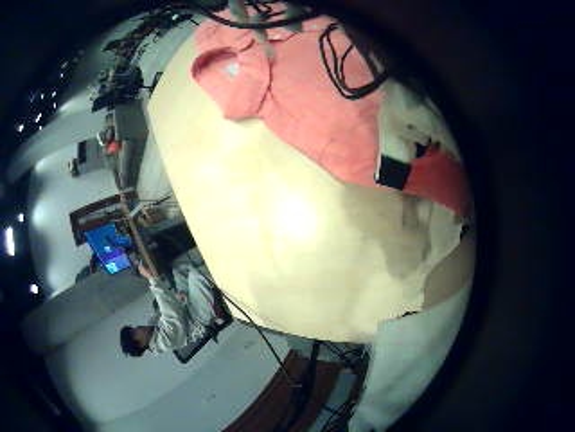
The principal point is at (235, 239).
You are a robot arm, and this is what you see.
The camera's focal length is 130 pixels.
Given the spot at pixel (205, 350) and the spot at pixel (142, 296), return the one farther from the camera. spot at pixel (142, 296)
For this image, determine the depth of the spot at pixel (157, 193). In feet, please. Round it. 8
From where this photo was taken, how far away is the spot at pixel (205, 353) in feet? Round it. 5
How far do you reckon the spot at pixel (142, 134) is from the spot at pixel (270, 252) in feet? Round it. 11
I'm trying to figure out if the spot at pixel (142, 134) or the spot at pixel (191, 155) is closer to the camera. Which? spot at pixel (191, 155)
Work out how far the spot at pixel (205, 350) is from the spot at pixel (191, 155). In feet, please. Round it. 7
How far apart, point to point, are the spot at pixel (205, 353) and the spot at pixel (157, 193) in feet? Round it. 9
